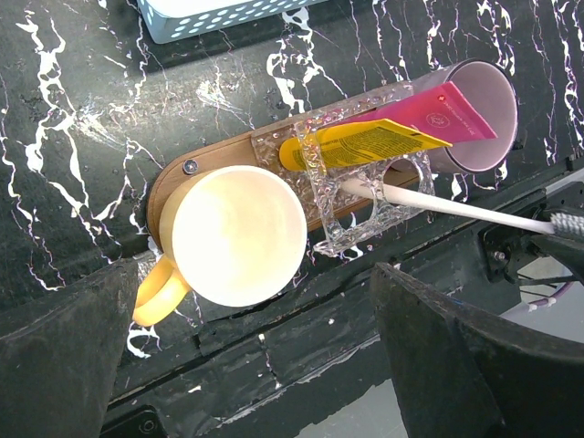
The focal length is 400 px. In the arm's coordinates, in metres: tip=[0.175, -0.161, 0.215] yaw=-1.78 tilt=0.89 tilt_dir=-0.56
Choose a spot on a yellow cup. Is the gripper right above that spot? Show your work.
Yellow cup: pixel (258, 214)
Going straight down, the gripper lands at: (199, 246)
Gap right in the picture: about 0.039 m
Gap up in the picture: about 0.018 m
Picture right, in the arm's axes = (cos(yaw), sin(yaw)) = (cos(-1.78), sin(-1.78)) = (-0.208, -0.978)
Picture up, in the arm's axes = (-sin(yaw), cos(yaw)) = (0.978, -0.208)
Move = gap right * picture right + gap up * picture up = 0.039 * (-0.208, -0.978) + 0.018 * (0.978, -0.208) = (0.009, -0.042) m
Target = tip + move = (0.175, -0.161) + (0.009, -0.042) = (0.184, -0.203) m
Distance to move = sqrt(0.009^2 + (-0.042)^2) = 0.043 m
Lined up (within 0.02 m)? 0.043 >= 0.02, so no
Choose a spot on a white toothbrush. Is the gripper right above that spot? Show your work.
White toothbrush: pixel (565, 224)
Going straight down, the gripper lands at: (199, 246)
Gap right in the picture: about 0.177 m
Gap up in the picture: about 0.014 m
Picture right, in the arm's axes = (cos(yaw), sin(yaw)) = (cos(-1.78), sin(-1.78)) = (-0.208, -0.978)
Picture up, in the arm's axes = (-sin(yaw), cos(yaw)) = (0.978, -0.208)
Move = gap right * picture right + gap up * picture up = 0.177 * (-0.208, -0.978) + 0.014 * (0.978, -0.208) = (-0.023, -0.176) m
Target = tip + move = (0.175, -0.161) + (-0.023, -0.176) = (0.152, -0.337) m
Distance to move = sqrt((-0.023)^2 + (-0.176)^2) = 0.177 m
Lined up (within 0.02 m)? 0.177 >= 0.02, so no
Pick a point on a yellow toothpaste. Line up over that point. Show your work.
Yellow toothpaste: pixel (366, 141)
Going straight down, the gripper lands at: (199, 246)
Gap right in the picture: about 0.090 m
Gap up in the picture: about 0.060 m
Picture right, in the arm's axes = (cos(yaw), sin(yaw)) = (cos(-1.78), sin(-1.78)) = (-0.208, -0.978)
Picture up, in the arm's axes = (-sin(yaw), cos(yaw)) = (0.978, -0.208)
Move = gap right * picture right + gap up * picture up = 0.090 * (-0.208, -0.978) + 0.060 * (0.978, -0.208) = (0.040, -0.101) m
Target = tip + move = (0.175, -0.161) + (0.040, -0.101) = (0.215, -0.262) m
Distance to move = sqrt(0.040^2 + (-0.101)^2) = 0.109 m
Lined up already (within 0.02 m)? 0.109 >= 0.02, so no
